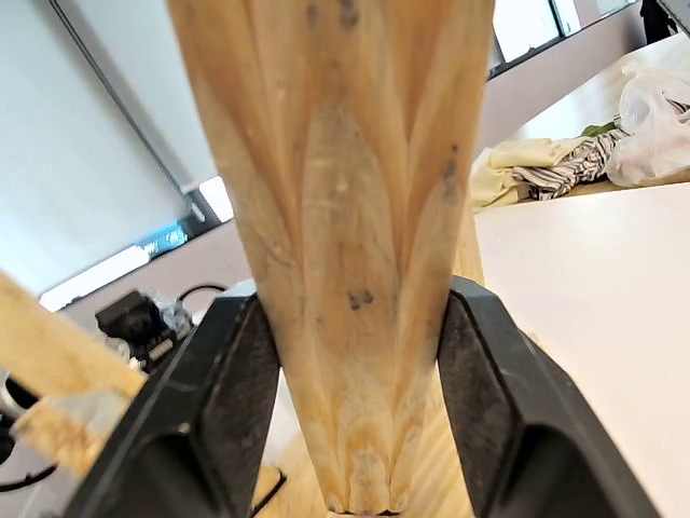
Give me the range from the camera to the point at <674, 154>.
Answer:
Approx. 37.4 cm
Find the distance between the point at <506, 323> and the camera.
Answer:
Approx. 6.6 cm
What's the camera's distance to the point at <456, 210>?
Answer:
Approx. 6.4 cm
